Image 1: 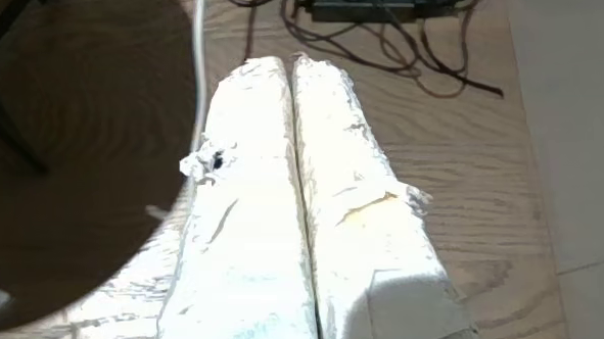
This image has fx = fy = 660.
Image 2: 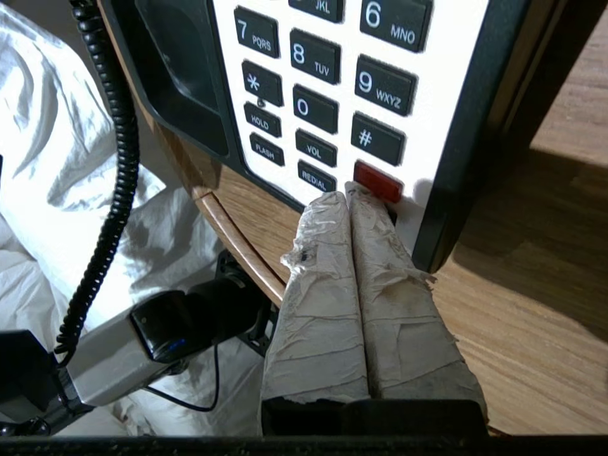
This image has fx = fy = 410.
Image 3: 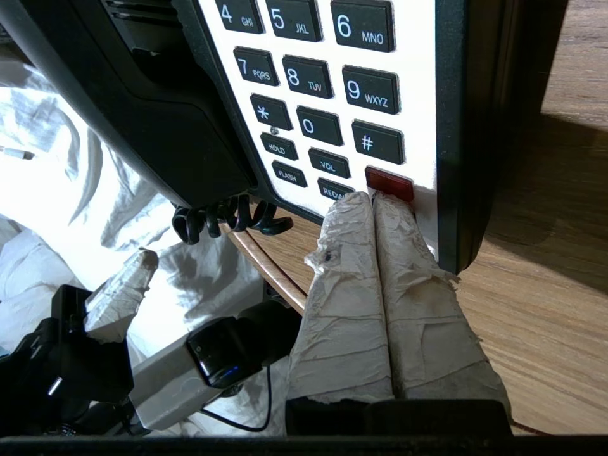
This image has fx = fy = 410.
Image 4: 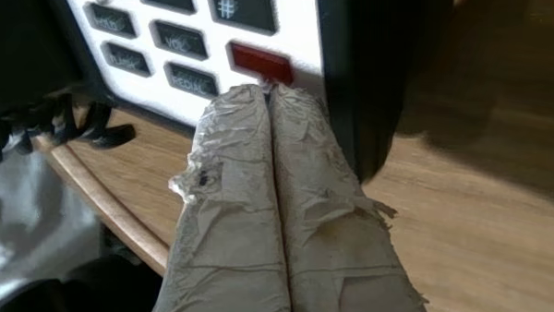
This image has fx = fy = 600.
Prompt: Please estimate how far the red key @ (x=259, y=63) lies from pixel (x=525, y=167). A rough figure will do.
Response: 7 cm

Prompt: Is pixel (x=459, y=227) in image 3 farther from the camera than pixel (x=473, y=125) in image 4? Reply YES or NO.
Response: NO

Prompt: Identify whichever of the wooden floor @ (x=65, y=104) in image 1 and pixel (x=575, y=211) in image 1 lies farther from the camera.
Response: the wooden floor @ (x=65, y=104) in image 1

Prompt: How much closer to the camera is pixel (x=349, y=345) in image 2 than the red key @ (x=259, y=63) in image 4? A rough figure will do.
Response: 5 cm

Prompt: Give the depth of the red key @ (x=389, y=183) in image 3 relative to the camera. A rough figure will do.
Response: 12 cm

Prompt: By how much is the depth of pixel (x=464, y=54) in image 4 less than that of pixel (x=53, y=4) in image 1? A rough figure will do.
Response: 65 cm

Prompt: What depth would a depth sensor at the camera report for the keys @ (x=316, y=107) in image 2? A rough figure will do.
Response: 11 cm

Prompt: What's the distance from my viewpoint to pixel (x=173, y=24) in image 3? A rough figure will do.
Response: 14 cm

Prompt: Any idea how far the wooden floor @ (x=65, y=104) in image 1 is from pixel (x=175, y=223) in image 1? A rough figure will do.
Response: 20 cm

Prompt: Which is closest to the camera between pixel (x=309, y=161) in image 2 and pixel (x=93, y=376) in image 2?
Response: pixel (x=309, y=161) in image 2

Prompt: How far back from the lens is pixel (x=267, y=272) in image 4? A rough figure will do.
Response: 8 cm

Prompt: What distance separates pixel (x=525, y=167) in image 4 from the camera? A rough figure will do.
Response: 15 cm

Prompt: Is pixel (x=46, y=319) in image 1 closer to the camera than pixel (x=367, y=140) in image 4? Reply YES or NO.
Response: NO

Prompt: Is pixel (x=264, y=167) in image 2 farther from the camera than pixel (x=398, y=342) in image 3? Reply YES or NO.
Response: YES

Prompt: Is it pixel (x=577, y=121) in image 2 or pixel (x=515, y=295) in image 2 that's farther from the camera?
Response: pixel (x=515, y=295) in image 2

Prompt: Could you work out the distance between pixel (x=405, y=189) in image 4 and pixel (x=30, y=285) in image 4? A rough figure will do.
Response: 42 cm

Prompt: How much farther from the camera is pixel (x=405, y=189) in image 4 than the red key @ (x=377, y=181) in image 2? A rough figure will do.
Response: 6 cm

